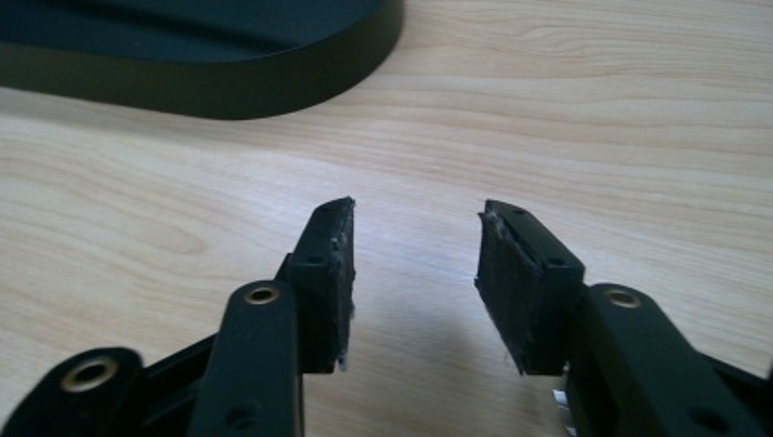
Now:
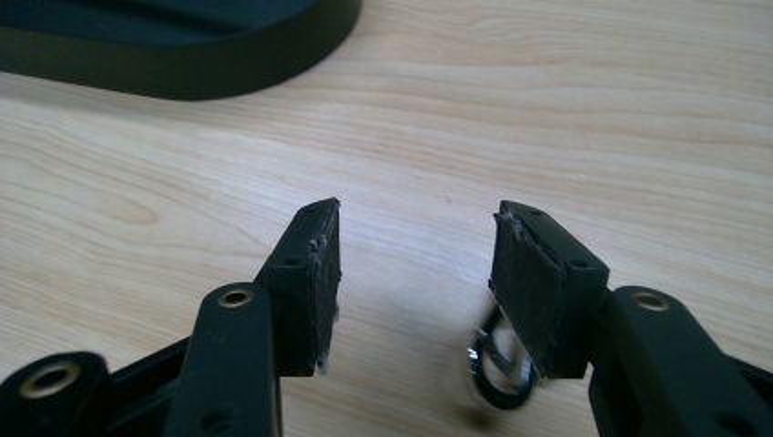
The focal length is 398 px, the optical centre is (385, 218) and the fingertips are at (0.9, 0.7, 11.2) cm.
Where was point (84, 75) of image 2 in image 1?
[123, 95]
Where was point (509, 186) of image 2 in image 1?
[580, 208]
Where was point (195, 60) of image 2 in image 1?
[241, 78]
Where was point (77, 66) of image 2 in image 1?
[115, 86]
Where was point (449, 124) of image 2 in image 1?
[509, 141]
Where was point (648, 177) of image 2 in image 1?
[729, 196]
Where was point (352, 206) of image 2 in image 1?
[414, 232]
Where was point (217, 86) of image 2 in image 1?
[262, 104]
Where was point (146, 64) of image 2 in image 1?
[189, 83]
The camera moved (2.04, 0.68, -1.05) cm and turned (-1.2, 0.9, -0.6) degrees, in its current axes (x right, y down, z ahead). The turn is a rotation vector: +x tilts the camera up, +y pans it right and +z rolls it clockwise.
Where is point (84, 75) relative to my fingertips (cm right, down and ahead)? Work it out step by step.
Same point in image 1: (123, 95)
Lens distortion: small
Corrected for the turn = (123, 95) rotated by (1.2, -0.9, 0.6) degrees = (113, 82)
Disparity in x = 113 - 84 = 29 px
Pixels from centre = 113 - 385 = -272 px
Depth = (focal length · move right - pixels from centre · move ahead) / disparity = (398 · 2.04 - (-272) · (-1.05)) / 29 = (811.92 - 285.6) / 29 = 526.32 / 29 = 18.1 cm
Right of the camera ≈ -13.9 cm
Down from the camera ≈ -6.6 cm
Offset = (right, down, depth) - fingertips = (-13.9, -6.6, 18.1) - (0.9, 0.7, 11.2) = (-14.8, -7.3, 6.9) cm
Between the fingers? no
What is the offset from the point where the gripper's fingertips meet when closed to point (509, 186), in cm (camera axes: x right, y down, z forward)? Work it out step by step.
Same point in image 1: (580, 208)
Lens distortion: small
Corrected for the turn = (580, 208) rotated by (1.2, -0.9, 0.6) degrees = (573, 202)
Disparity in x = 573 - 509 = 64 px
Pixels from centre = 573 - 385 = 188 px
Depth = (focal length · move right - pixels from centre · move ahead) / disparity = (398 · 2.04 - 188 · (-1.05)) / 64 = (811.92 - (-197.4)) / 64 = 1009.32 / 64 = 15.8 cm
Right of the camera = (x - centre x) · depth / focal length = (509 - 385) · 15.8 / 398 = 4.9 cm
Down from the camera = (y - centre y) · depth / focal length = (186 - 218) · 15.8 / 398 = -1.3 cm
Offset = (right, down, depth) - fingertips = (4.9, -1.3, 15.8) - (0.9, 0.7, 11.2) = (4.0, -2.0, 4.6) cm
Between the fingers? no
